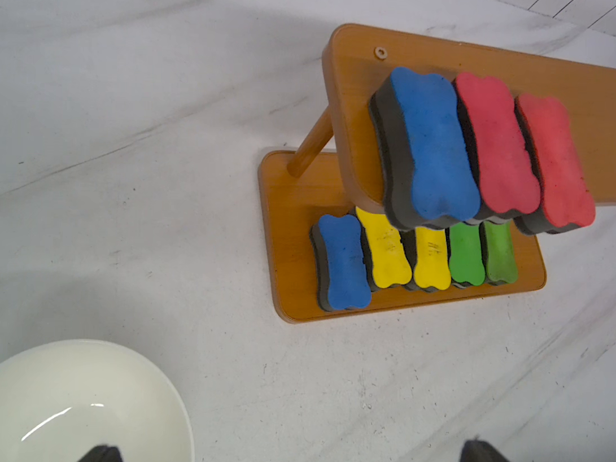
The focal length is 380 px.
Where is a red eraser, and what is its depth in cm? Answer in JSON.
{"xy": [507, 181], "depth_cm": 18.1}
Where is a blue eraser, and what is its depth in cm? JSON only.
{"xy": [335, 232], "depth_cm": 29.8}
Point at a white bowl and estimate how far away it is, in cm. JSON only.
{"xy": [75, 395], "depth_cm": 23.7}
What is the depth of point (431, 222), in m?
0.171
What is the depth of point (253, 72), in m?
0.346
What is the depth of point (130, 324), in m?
0.261
